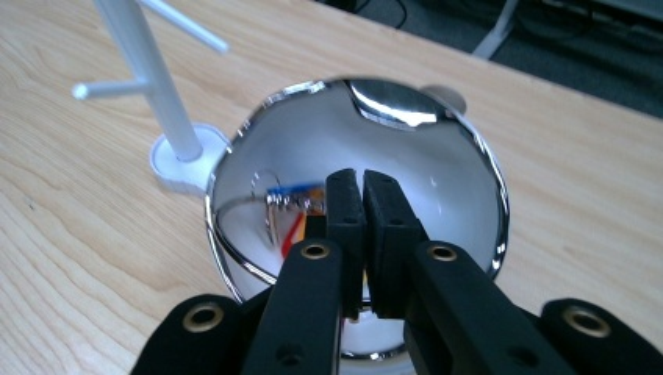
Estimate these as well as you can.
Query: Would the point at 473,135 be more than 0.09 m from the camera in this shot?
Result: Yes
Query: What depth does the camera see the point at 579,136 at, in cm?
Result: It's 28.6 cm away.
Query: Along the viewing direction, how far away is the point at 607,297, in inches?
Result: 8.3 in.
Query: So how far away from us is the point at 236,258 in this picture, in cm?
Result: I'd say 15.6 cm.
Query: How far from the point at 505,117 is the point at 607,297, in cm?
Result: Roughly 15.8 cm.
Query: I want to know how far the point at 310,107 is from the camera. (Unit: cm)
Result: Roughly 17.0 cm.
